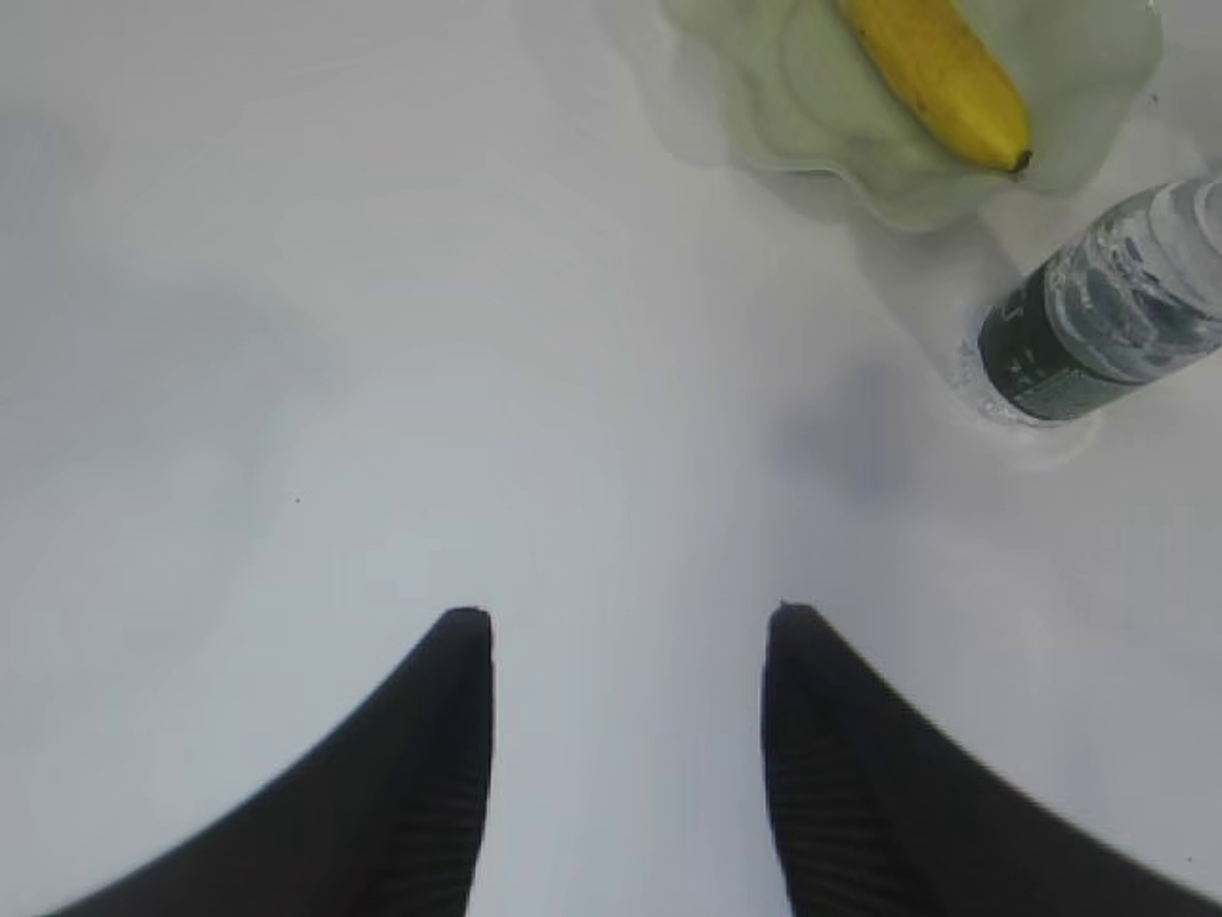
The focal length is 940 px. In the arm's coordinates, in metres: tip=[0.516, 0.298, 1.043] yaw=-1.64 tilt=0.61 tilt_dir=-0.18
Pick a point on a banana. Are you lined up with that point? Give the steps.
Banana: at (936, 79)
Going straight down, the gripper lands at: (569, 660)
Gap right in the picture ≈ 0.156 m
Gap up in the picture ≈ 0.248 m
Picture right, in the arm's axes = (cos(yaw), sin(yaw)) = (cos(-1.64), sin(-1.64)) = (-0.069, -0.998)
Picture up, in the arm's axes = (-sin(yaw), cos(yaw)) = (0.998, -0.069)
Move = gap right · picture right + gap up · picture up = 0.156 · (-0.069, -0.998) + 0.248 · (0.998, -0.069) = (0.237, -0.173) m
Target = tip + move = (0.516, 0.298) + (0.237, -0.173) = (0.753, 0.125) m
Length of the move = √(0.237² + (-0.173)²) = 0.293 m
Lined up (within 0.02 m)? 0.293 ≥ 0.02, so no
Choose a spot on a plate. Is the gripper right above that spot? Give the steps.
Plate: at (764, 98)
Going straight down, the gripper lands at: (569, 660)
Gap right in the picture ≈ 0.089 m
Gap up in the picture ≈ 0.261 m
Picture right, in the arm's axes = (cos(yaw), sin(yaw)) = (cos(-1.64), sin(-1.64)) = (-0.069, -0.998)
Picture up, in the arm's axes = (-sin(yaw), cos(yaw)) = (0.998, -0.069)
Move = gap right · picture right + gap up · picture up = 0.089 · (-0.069, -0.998) + 0.261 · (0.998, -0.069) = (0.254, -0.107) m
Target = tip + move = (0.516, 0.298) + (0.254, -0.107) = (0.770, 0.191) m
Length of the move = √(0.254² + (-0.107)²) = 0.276 m
Lined up (within 0.02 m)? 0.276 ≥ 0.02, so no
